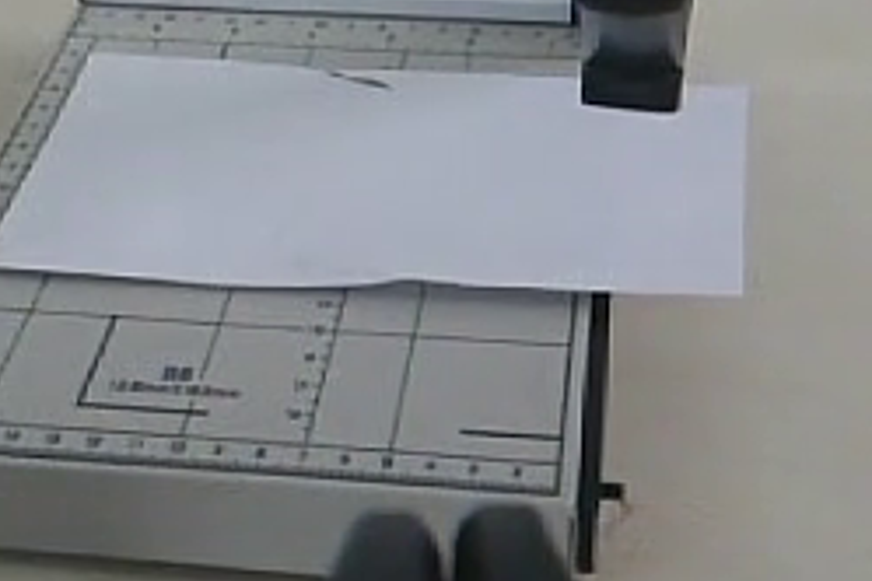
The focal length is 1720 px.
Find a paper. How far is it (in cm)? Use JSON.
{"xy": [215, 173], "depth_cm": 49.0}
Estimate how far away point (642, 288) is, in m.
0.44
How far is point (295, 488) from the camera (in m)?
0.40
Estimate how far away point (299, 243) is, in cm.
46.3
